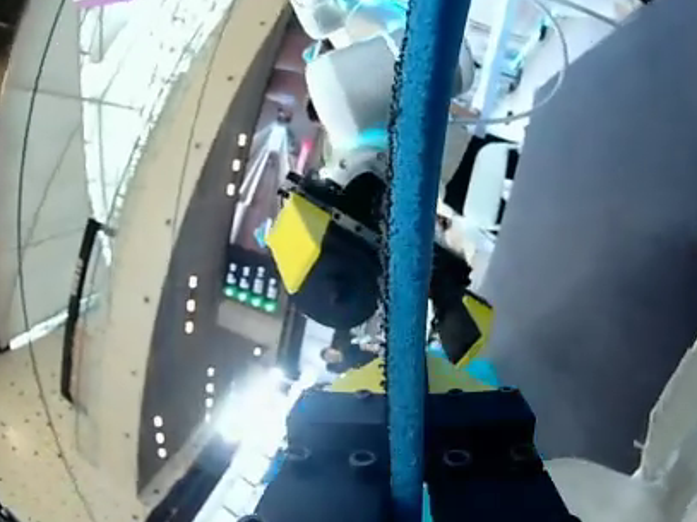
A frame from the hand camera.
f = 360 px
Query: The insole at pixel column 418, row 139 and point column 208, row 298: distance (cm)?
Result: Around 710.2 cm.
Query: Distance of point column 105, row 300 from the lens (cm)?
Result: 543.8 cm or so.
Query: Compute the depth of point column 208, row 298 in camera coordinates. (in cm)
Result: Maybe 656.8 cm.
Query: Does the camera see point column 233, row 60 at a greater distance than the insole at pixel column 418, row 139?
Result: yes
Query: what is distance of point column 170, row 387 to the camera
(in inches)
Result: Depth: 227.8 in.
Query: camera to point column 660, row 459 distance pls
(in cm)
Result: Roughly 10.5 cm.
